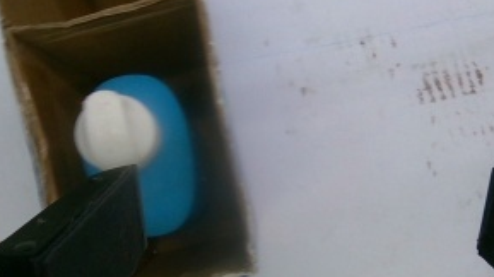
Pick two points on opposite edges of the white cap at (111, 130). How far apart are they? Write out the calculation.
True size ≈ 3.4 cm
Opposite edges: (74, 130), (159, 130)
Size in pixels = 159 - 74 = 85 px
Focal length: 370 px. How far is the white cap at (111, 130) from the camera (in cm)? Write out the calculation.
Depth = focal length × true size / size in pixels = 370 × 3.4 / 85 = 14.8 cm
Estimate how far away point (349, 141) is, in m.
0.361
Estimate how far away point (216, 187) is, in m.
0.339
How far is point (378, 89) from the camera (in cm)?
36.4
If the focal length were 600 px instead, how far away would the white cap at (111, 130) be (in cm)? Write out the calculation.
Depth = focal length × true size / size in pixels = 600 × 3.4 / 85 = 24.0 cm
